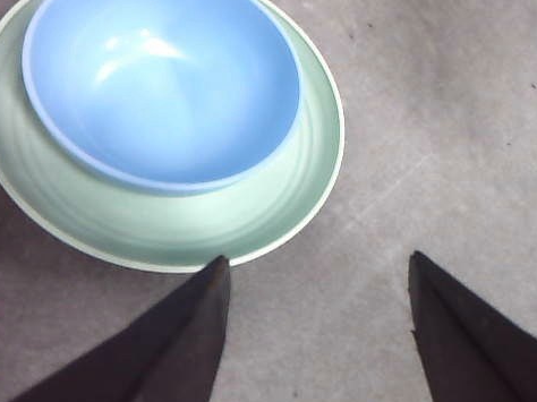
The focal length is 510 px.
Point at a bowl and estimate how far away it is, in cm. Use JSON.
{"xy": [162, 74], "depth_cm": 32.1}
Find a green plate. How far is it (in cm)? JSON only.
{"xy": [127, 227], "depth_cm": 26.6}
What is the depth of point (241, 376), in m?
0.265
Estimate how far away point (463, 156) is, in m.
0.394
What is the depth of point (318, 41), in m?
0.387
